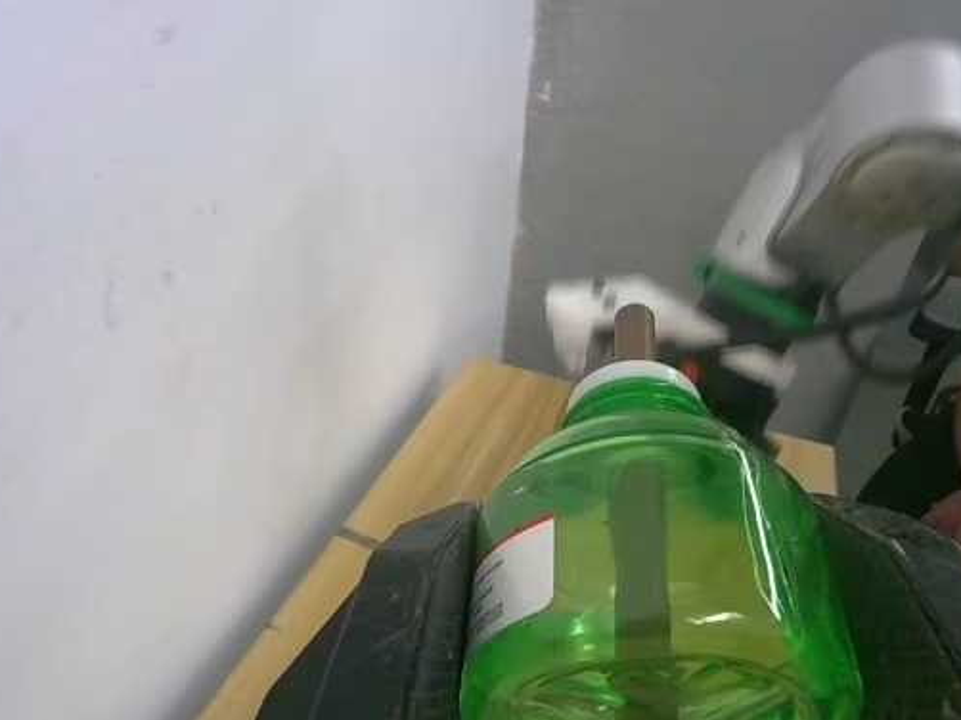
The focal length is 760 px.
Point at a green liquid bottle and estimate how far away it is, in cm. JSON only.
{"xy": [657, 652], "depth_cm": 6.8}
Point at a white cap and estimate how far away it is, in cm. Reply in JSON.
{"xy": [625, 368], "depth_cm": 11.2}
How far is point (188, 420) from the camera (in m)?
0.281
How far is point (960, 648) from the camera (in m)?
0.063
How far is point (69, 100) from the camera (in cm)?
20.3
